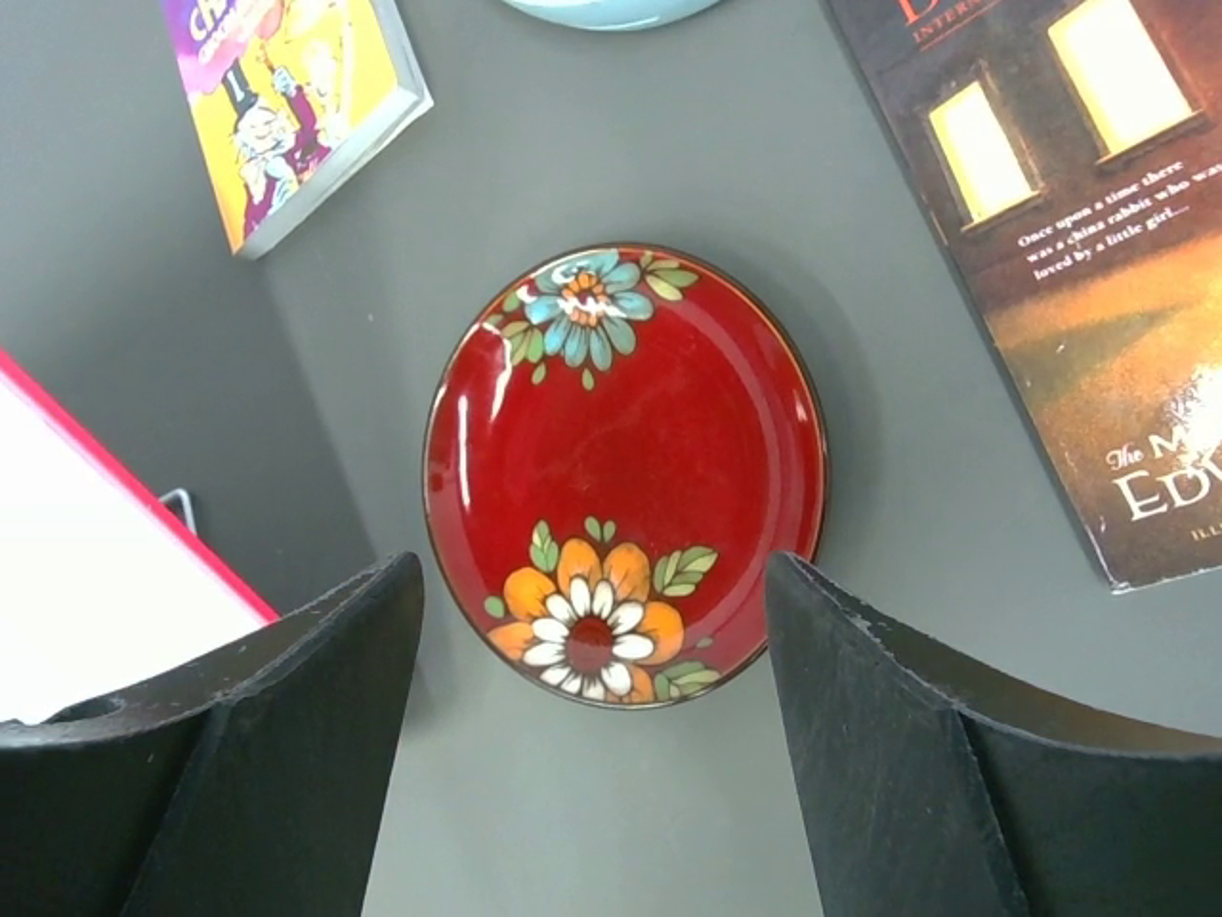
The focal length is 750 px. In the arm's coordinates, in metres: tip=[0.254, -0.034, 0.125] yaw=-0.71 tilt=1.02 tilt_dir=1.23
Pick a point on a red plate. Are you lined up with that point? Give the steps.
Red plate: pixel (627, 474)
Spot straight below the gripper: (757, 541)
Offset right in the image ≈ -0.047 m
Offset up in the image ≈ 0.022 m
Image right, in the arm's axes = (cos(yaw), sin(yaw)) = (cos(-0.71), sin(-0.71)) = (0.758, -0.652)
Image up, in the arm's axes = (-sin(yaw), cos(yaw)) = (0.652, 0.758)
Move = offset right · image right + offset up · image up = -0.047 · (0.758, -0.652) + 0.022 · (0.652, 0.758) = (-0.021, 0.047) m
Target = tip + move = (0.254, -0.034) + (-0.021, 0.047) = (0.233, 0.013) m
Distance to move = √((-0.021)² + 0.047²) = 0.051 m
Lined up (within 0.02 m)? 0.051 ≥ 0.02, so no
